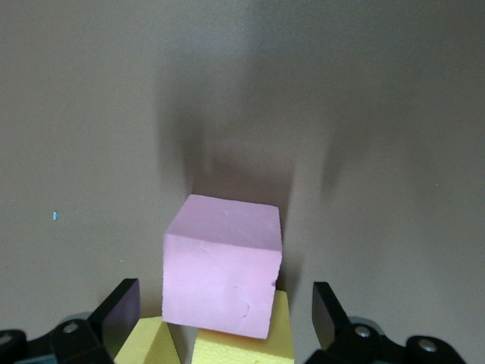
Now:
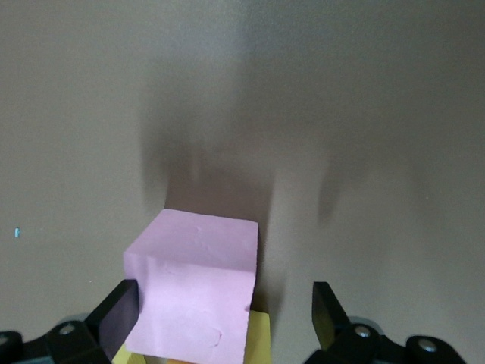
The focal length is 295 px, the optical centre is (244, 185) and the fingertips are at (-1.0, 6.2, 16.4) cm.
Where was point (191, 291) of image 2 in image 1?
[223, 268]
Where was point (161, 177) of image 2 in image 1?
[185, 164]
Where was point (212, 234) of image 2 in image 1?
[238, 217]
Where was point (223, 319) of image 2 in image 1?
[251, 293]
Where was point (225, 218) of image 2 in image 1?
[248, 203]
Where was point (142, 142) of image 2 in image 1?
[163, 132]
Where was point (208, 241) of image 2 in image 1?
[235, 224]
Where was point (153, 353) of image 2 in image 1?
[187, 323]
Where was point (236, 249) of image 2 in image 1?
[261, 230]
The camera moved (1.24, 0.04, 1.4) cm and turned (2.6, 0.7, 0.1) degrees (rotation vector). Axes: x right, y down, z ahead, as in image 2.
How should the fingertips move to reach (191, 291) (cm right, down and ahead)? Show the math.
Match in image 1: (223, 268)
Lens distortion: small
Corrected for the turn = (223, 268) rotated by (-2.6, -0.7, -0.1) degrees = (219, 283)
Shift in x = 219 − 191 = 28 px
Pixels from centre = 219 − 244 = -25 px
Depth = (focal length × move right − pixels from centre × move ahead) / shift = (295 × 1.24 − (-25) × 1.4) / 28 = (365.8 − (-35)) / 28 = 400.8 / 28 = 14.3 cm
Right of the camera = (x − centre x) × depth / focal length = (191 − 244) × 14.3 / 295 = -2.6 cm
Down from the camera = (y − centre y) × depth / focal length = (291 − 185) × 14.3 / 295 = 5.1 cm
Offset = (right, down, depth) − fingertips = (-2.6, 5.1, 14.3) − (-1.0, 6.2, 16.4) = (-1.6, -1.1, -2.1) cm
Is that point where the fingertips would close? maybe
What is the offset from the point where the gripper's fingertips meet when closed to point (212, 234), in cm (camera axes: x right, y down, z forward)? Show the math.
Match in image 1: (238, 217)
Lens distortion: small
Corrected for the turn = (238, 217) rotated by (-2.6, -0.7, -0.1) degrees = (234, 231)
Shift in x = 234 − 212 = 22 px
Pixels from centre = 234 − 244 = -10 px
Depth = (focal length × move right − pixels from centre × move ahead) / shift = (295 × 1.24 − (-10) × 1.4) / 22 = (365.8 − (-14)) / 22 = 379.8 / 22 = 17.3 cm
Right of the camera = (x − centre x) × depth / focal length = (212 − 244) × 17.3 / 295 = -1.9 cm
Down from the camera = (y − centre y) × depth / focal length = (234 − 185) × 17.3 / 295 = 2.9 cm
Offset = (right, down, depth) − fingertips = (-1.9, 2.9, 17.3) − (-1.0, 6.2, 16.4) = (-0.9, -3.3, 0.9) cm
Is that point where the fingertips would close? no
